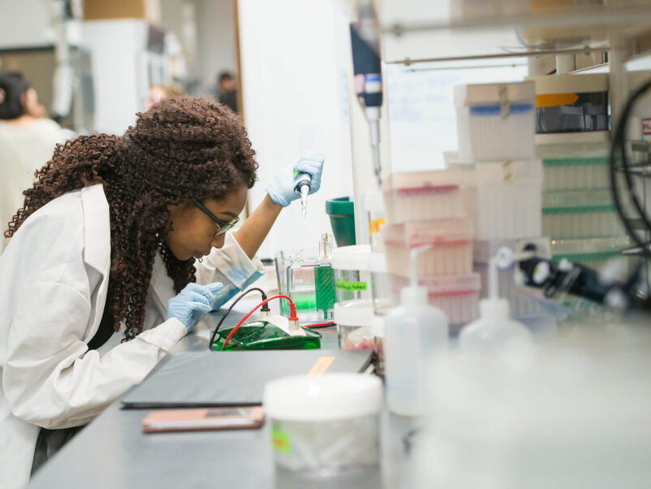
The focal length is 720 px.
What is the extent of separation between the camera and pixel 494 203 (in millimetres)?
886

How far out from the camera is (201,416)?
2.77ft

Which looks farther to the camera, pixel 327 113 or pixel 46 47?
pixel 46 47

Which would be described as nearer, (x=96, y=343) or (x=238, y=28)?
(x=96, y=343)

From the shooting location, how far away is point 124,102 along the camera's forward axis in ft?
17.2

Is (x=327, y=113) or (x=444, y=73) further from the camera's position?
(x=327, y=113)

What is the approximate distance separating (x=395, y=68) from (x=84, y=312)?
66 centimetres

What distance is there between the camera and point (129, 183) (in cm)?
150

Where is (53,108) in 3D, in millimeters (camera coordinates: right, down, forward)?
(-1812, -902, 4771)

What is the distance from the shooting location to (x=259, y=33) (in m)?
2.81

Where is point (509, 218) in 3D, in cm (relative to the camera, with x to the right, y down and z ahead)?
(23, -3, 89)

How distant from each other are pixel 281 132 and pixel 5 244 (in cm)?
168

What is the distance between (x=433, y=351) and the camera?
0.79 meters

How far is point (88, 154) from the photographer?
1.50m

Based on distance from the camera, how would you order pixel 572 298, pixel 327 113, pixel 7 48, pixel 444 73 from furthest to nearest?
pixel 7 48
pixel 327 113
pixel 444 73
pixel 572 298

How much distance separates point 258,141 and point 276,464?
2.27m

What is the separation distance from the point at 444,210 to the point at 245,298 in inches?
44.9

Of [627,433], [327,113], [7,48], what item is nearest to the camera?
[627,433]

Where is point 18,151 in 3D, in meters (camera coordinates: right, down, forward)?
(-1.59, -0.48, 3.71)

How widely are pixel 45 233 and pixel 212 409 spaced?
0.58m

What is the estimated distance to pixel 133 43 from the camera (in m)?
5.35

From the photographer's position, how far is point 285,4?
2.81m

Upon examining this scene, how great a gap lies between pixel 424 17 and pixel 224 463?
1.66 feet
